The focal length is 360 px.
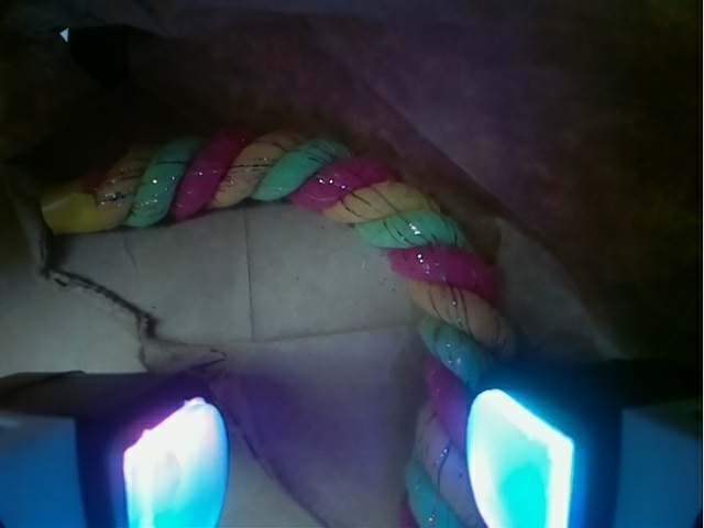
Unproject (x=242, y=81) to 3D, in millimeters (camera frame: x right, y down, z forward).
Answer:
(-25, -50, 95)

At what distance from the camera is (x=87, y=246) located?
0.321 feet

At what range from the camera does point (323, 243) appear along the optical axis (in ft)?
0.320

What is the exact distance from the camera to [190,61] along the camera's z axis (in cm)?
9.6

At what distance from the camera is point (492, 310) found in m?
0.083

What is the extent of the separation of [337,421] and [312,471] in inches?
0.50

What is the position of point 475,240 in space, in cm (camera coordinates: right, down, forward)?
(3.5, -0.7, 8.9)

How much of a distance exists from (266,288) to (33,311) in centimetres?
6.6

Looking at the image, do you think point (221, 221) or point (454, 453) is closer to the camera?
point (454, 453)

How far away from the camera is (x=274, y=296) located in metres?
0.095

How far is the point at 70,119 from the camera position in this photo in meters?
0.103

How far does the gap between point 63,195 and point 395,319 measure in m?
0.088

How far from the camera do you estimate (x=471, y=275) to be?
8.4cm

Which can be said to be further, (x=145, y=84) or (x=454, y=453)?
(x=145, y=84)

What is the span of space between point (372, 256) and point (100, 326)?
0.074 meters

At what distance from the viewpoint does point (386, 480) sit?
0.083m

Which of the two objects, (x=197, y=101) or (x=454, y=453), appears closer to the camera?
(x=454, y=453)

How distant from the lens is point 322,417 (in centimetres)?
8.7

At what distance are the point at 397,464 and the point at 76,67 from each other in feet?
0.465

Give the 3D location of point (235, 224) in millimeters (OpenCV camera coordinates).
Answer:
(-27, -12, 99)

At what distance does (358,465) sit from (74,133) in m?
0.122
